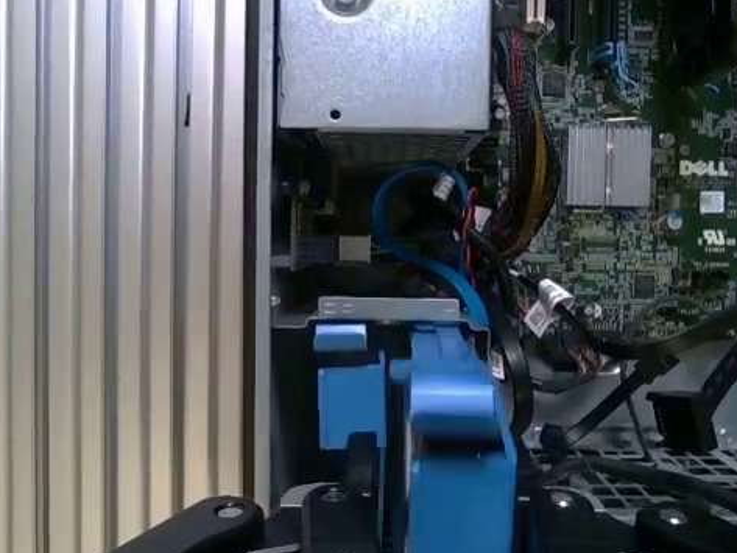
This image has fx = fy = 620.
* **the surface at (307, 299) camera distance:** 21.9 centimetres
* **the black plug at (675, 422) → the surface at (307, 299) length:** 12.3 centimetres
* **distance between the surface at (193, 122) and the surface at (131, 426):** 17.6 centimetres
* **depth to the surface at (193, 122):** 34.7 centimetres
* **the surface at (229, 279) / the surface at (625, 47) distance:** 24.7 centimetres
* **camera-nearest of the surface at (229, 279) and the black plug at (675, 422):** the black plug at (675, 422)
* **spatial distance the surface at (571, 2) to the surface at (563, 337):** 17.4 centimetres
